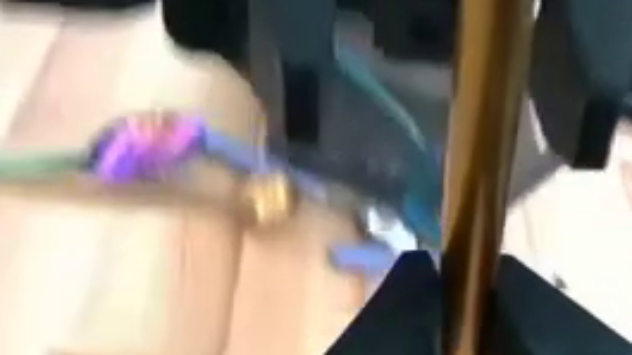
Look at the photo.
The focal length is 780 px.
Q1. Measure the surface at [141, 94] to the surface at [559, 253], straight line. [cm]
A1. About 31.6cm

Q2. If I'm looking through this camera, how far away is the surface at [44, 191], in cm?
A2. About 42.7cm

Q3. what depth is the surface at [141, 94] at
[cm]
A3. About 50.0cm

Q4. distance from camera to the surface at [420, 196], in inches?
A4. About 20.4in

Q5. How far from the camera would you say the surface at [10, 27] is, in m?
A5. About 0.493m

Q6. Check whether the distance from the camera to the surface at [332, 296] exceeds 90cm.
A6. No

